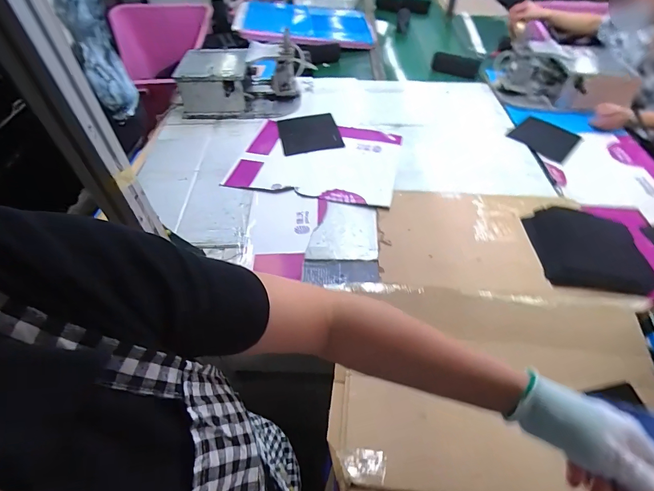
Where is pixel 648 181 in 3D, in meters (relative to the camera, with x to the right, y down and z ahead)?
(0.948, -0.190, 1.037)

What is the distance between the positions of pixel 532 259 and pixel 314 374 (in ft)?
1.880

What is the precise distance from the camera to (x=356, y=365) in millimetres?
356

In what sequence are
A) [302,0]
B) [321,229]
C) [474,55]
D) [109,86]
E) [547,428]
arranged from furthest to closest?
[302,0] → [474,55] → [109,86] → [321,229] → [547,428]

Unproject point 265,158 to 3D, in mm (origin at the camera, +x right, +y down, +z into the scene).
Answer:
(-190, -266, 1074)

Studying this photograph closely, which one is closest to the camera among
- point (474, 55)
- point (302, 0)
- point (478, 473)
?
point (478, 473)

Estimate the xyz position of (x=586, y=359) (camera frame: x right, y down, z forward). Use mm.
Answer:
(486, 215, 658)

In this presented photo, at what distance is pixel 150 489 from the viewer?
184mm

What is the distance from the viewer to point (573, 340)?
676 millimetres

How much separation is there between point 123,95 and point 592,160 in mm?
1518

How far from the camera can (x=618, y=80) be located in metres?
1.178

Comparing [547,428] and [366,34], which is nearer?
[547,428]

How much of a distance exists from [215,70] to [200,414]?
116.9 cm

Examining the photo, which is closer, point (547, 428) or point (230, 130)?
point (547, 428)

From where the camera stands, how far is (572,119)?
1.240 metres

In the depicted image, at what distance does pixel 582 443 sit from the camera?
0.278 metres

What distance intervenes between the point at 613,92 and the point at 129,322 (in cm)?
159.7

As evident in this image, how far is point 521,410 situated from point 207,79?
119.6cm

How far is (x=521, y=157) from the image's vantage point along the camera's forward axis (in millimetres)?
1092

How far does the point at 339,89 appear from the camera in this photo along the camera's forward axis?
1352 millimetres

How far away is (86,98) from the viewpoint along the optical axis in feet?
1.135

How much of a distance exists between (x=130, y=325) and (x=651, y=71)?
186.8 cm
